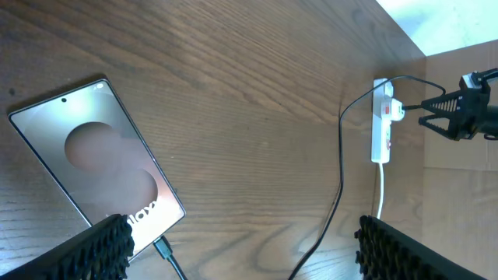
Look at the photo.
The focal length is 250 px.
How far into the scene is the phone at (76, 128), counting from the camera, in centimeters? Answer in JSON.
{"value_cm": 21.5}
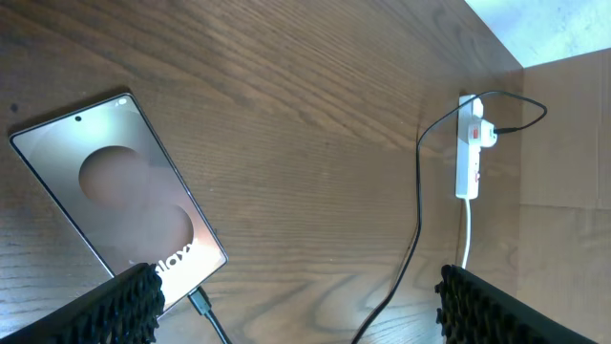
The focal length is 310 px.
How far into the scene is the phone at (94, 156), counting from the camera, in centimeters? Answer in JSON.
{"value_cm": 21.4}
